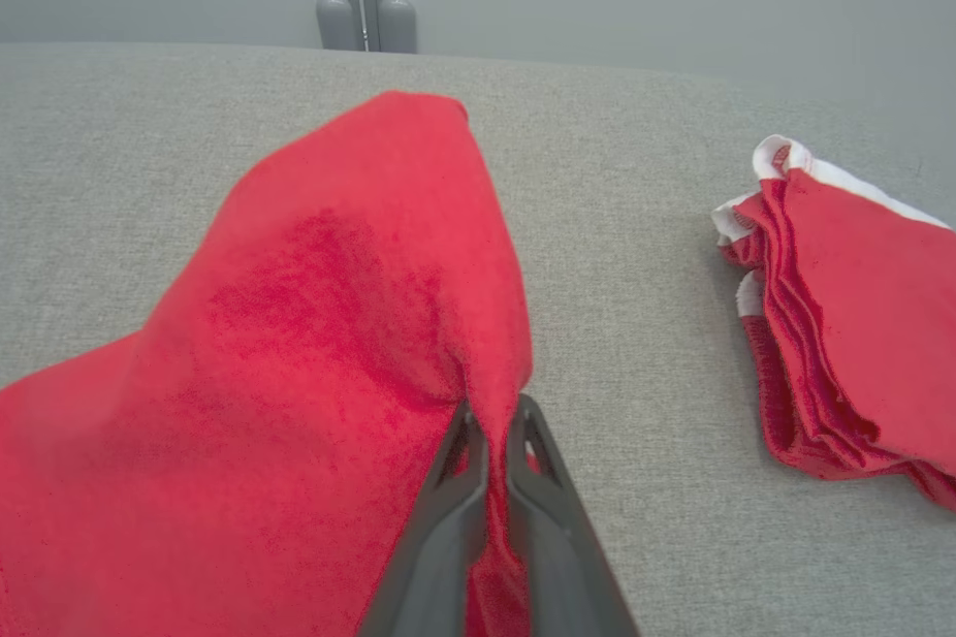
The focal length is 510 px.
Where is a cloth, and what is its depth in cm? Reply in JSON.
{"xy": [902, 390], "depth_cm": 19.0}
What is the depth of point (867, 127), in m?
0.343
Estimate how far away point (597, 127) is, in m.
0.302
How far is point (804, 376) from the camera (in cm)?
20.0
